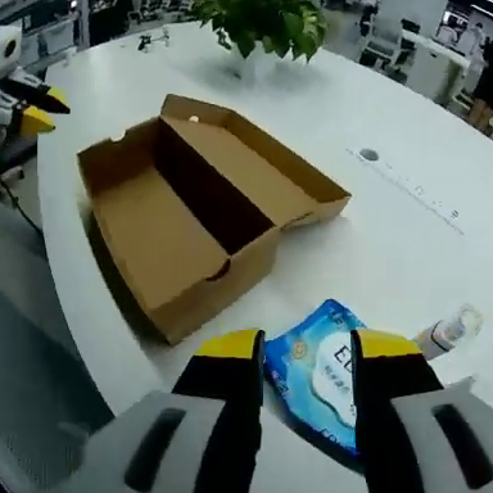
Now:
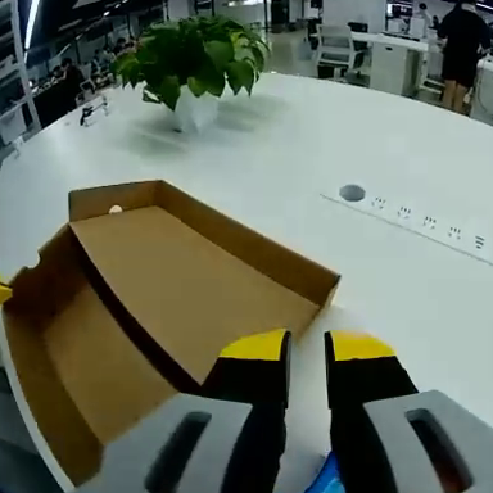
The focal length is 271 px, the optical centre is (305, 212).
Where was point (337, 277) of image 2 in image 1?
[347, 194]
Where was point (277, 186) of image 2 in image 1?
[316, 136]
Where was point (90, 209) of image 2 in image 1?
[177, 112]
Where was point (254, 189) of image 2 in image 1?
[299, 134]
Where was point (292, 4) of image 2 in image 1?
out of view
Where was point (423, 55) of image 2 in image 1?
[463, 70]
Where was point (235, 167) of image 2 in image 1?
[285, 115]
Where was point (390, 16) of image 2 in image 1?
[445, 24]
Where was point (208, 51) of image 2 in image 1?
[286, 21]
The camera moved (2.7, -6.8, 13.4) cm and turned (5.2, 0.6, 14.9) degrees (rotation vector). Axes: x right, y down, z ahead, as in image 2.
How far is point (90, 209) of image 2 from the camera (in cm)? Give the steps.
Same point in image 1: (177, 112)
Lens distortion: too large to triangulate
Estimated depth ≈ 26.9 cm
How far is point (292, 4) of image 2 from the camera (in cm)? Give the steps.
Same point in image 1: out of view, so can't triangulate
Estimated depth ≈ 465.2 cm
